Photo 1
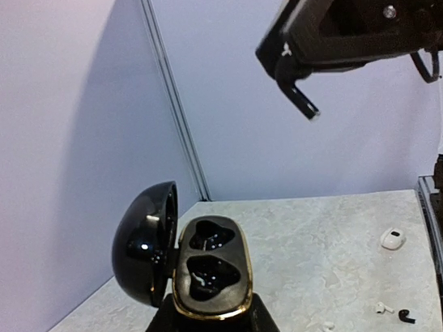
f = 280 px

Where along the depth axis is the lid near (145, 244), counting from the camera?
~3 inches
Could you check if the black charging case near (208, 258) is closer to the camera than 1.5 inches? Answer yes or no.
no
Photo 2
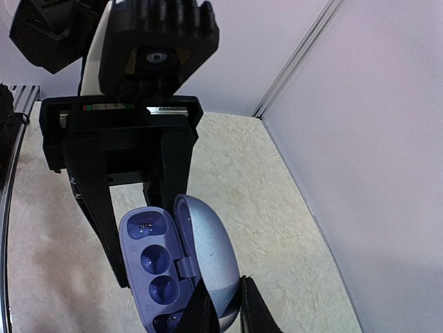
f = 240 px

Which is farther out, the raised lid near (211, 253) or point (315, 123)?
point (315, 123)
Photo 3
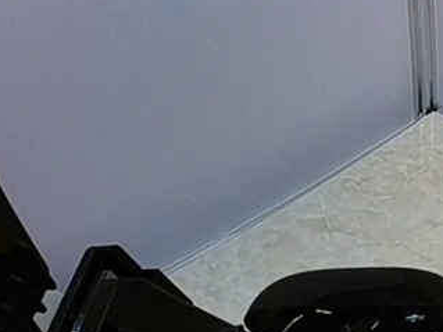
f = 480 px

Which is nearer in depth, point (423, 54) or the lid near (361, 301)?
the lid near (361, 301)
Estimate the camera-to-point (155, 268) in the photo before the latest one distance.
~4 inches
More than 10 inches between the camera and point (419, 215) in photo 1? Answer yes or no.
yes
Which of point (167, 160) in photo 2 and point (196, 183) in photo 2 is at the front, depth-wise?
point (167, 160) in photo 2
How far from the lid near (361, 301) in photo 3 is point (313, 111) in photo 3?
~23 inches
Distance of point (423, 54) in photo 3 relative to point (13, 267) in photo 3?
~29 inches
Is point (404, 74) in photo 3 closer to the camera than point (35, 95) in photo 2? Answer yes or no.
no
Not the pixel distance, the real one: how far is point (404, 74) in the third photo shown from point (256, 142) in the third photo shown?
~11 inches
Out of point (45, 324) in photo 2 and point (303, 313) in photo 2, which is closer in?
point (45, 324) in photo 2
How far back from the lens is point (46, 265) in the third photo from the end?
~20 inches
